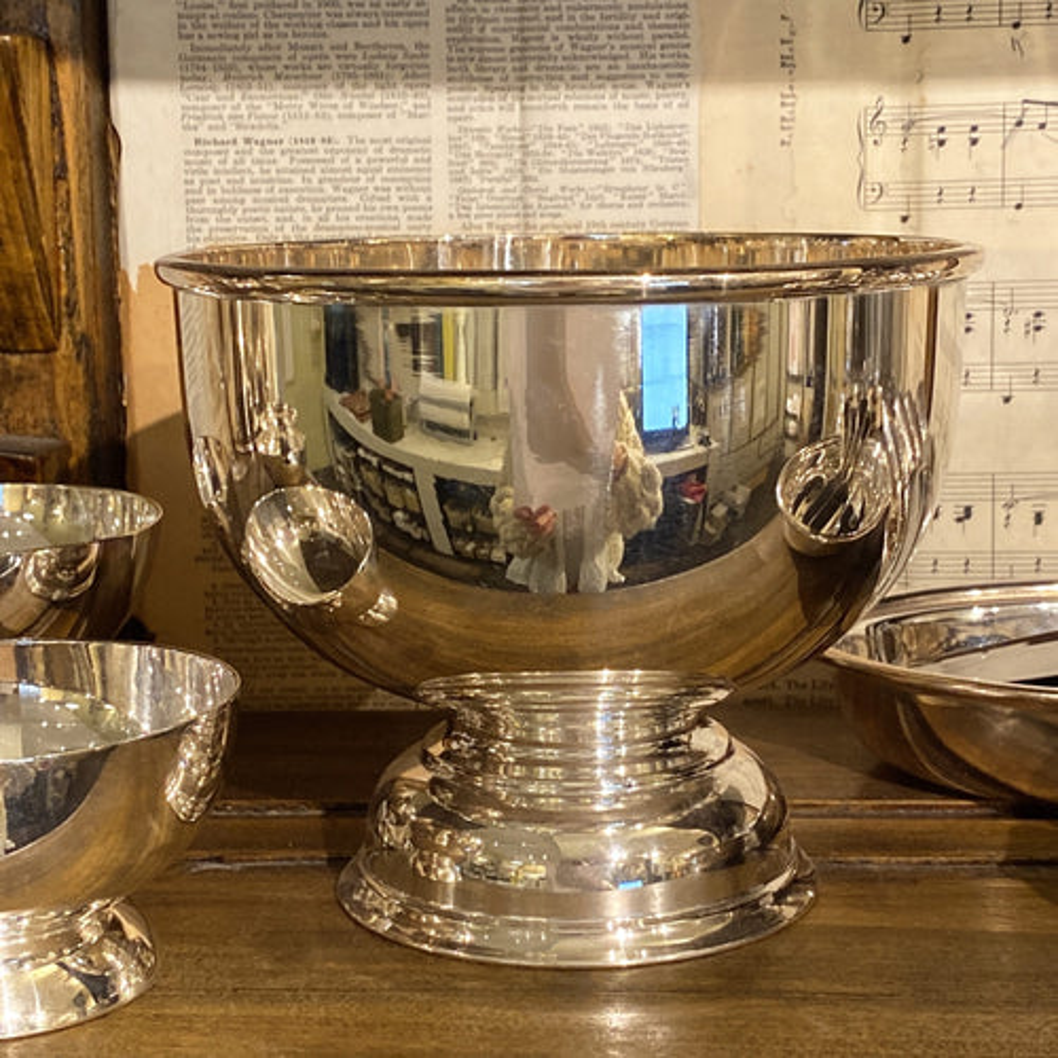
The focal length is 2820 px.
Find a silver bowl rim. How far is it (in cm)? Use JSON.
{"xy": [568, 282], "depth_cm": 64.5}
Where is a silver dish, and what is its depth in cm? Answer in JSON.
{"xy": [572, 540], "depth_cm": 66.9}
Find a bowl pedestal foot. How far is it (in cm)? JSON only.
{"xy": [576, 828], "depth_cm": 71.2}
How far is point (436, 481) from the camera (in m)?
0.673
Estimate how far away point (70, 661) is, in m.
0.740
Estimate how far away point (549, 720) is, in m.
0.720
